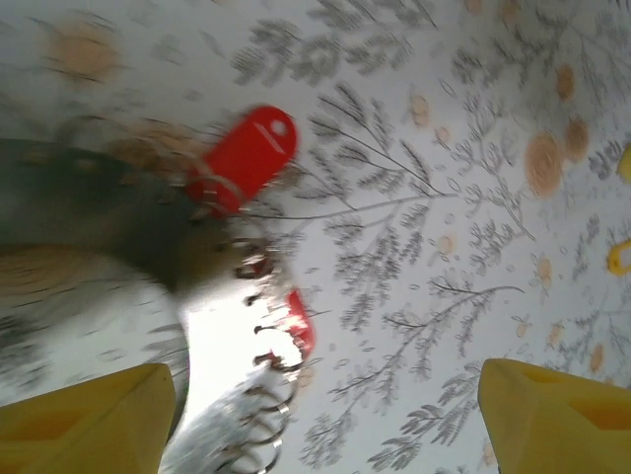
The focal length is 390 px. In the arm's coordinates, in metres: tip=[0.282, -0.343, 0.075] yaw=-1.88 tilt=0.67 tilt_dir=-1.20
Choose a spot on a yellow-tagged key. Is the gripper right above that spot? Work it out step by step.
Yellow-tagged key: pixel (616, 267)
Spot straight below the gripper: (246, 326)
Offset right in the picture ≈ 0.297 m
Offset up in the picture ≈ -0.001 m
Picture right, in the arm's axes = (cos(yaw), sin(yaw)) = (cos(-1.88), sin(-1.88)) = (-0.304, -0.953)
Picture up, in the arm's axes = (-sin(yaw), cos(yaw)) = (0.953, -0.304)
Move = offset right × picture right + offset up × picture up = 0.297 × (-0.304, -0.953) + (-0.001) × (0.953, -0.304) = (-0.091, -0.283) m
Goal = tip + move = (0.282, -0.343) + (-0.091, -0.283) = (0.191, -0.626) m
Distance to move = √((-0.091)² + (-0.283)²) = 0.297 m
Lined up (within 0.02 m)? 0.297 ≥ 0.02, so no
